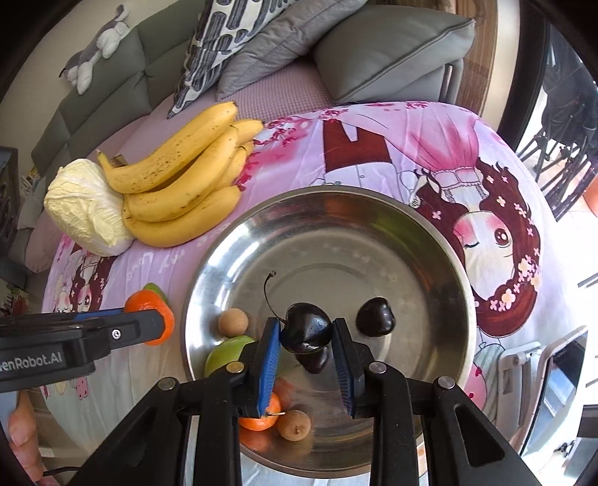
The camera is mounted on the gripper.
the spot at (271, 256) camera distance: 8.6 in
camera depth of the spot at (132, 381): 7.8 in
true distance the spot at (278, 134) to the spot at (132, 381): 15.6 in
distance from camera to the spot at (424, 249): 6.6 in
which nearer the spot at (411, 349) or the spot at (278, 134): The spot at (411, 349)
distance from the spot at (271, 256) to the spot at (411, 349): 6.0 in
